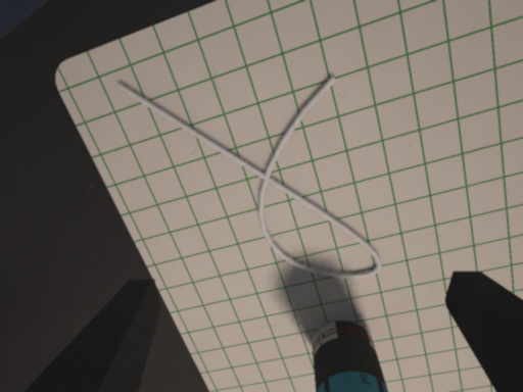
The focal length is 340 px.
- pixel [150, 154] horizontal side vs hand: left
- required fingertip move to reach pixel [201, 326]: 6.2 centimetres to the left, 19.0 centimetres down and 16.3 centimetres forward
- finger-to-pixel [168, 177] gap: 20.0 centimetres
